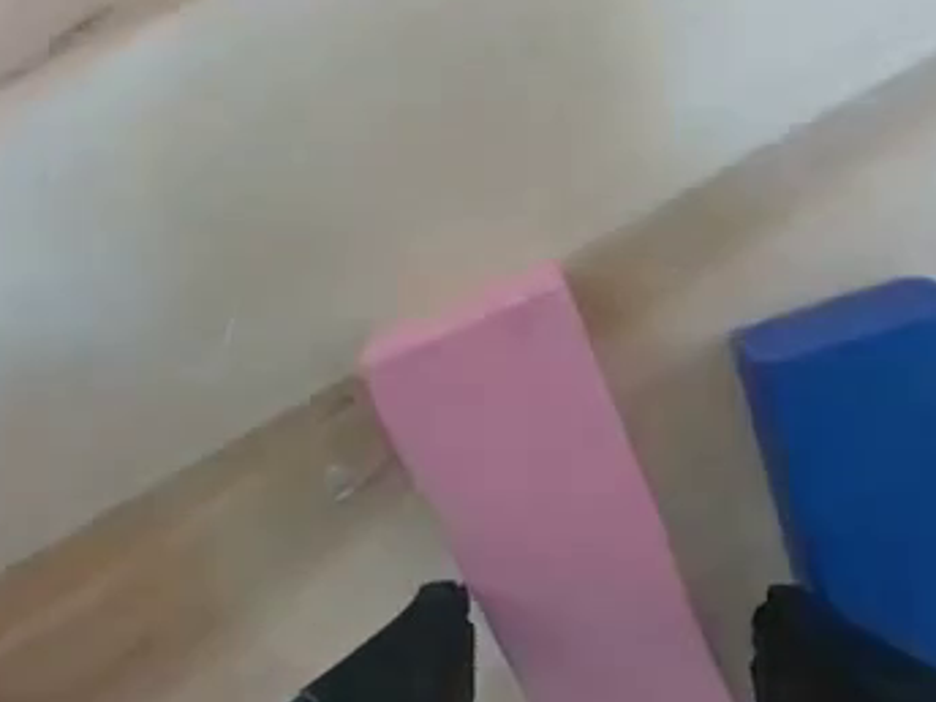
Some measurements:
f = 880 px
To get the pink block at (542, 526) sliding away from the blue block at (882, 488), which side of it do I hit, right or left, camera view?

Right

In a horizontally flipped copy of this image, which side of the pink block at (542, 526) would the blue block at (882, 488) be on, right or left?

Left

